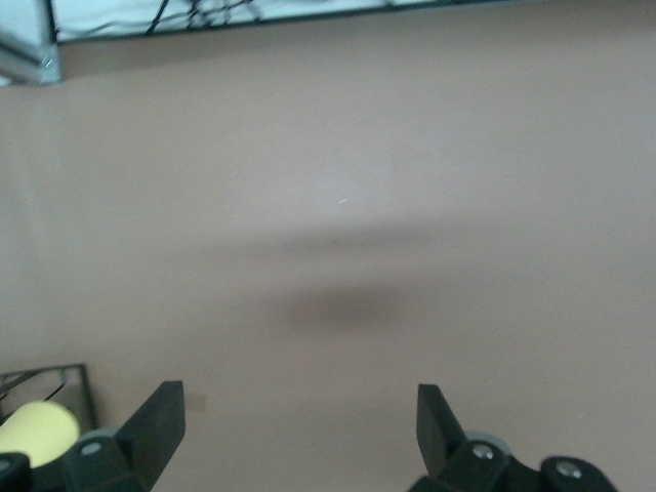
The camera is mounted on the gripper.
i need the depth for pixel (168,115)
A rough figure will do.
48 centimeters
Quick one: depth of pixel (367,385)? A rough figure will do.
50 centimeters
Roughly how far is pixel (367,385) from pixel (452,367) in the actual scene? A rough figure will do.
11 centimeters
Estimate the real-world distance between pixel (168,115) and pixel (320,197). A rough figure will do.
21 centimeters
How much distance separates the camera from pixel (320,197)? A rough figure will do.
48 centimeters
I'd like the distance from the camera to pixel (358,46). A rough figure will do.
46 centimeters
